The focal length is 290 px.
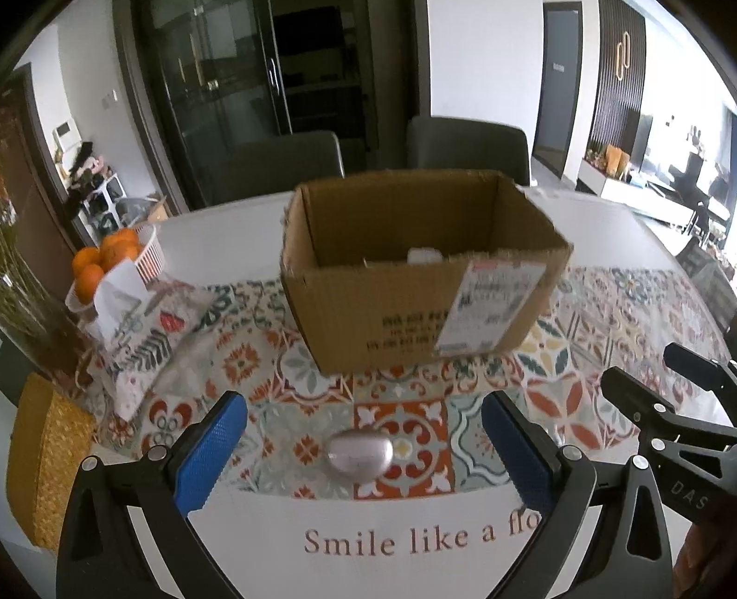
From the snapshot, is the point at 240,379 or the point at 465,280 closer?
the point at 465,280

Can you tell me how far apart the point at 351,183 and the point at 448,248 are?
0.157 meters

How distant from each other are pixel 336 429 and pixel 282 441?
0.058 metres

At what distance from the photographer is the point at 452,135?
2.275 ft

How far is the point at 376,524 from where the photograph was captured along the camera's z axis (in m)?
0.197

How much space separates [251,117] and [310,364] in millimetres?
1505

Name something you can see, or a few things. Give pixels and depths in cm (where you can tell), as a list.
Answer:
- patterned tissue pouch (145, 331): 29.0 cm
- glass vase (20, 293)
- open cardboard box (414, 293): 21.1 cm
- small silvery oval case (359, 457): 22.0 cm

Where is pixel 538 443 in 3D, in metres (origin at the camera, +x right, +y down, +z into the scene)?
(0.053, 0.044, 0.068)

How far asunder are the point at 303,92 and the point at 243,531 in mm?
3415

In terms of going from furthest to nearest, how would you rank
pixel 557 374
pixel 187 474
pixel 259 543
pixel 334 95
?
pixel 334 95
pixel 557 374
pixel 259 543
pixel 187 474

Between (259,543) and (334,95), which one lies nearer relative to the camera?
(259,543)

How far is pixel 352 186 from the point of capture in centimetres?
29.3

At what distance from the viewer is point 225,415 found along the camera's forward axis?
8.8 centimetres

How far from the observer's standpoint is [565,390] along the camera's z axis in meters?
0.263

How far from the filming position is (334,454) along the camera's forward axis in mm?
223

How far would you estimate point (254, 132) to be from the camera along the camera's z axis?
1293 millimetres

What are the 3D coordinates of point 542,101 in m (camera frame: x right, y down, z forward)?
(2.223, -2.568, 2.479)

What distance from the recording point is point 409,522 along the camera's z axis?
0.196 metres
